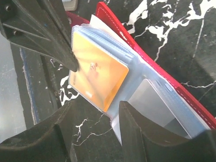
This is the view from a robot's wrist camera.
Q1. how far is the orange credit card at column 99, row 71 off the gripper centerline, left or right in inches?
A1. The side offset from the fingertips to the orange credit card at column 99, row 71 works out to 0.1 inches right.

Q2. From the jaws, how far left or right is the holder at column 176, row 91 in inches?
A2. The off-center distance of the holder at column 176, row 91 from the gripper centerline is 2.1 inches right.

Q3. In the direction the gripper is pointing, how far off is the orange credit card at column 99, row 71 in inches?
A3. The approach depth from the fingertips to the orange credit card at column 99, row 71 is about 1.1 inches.

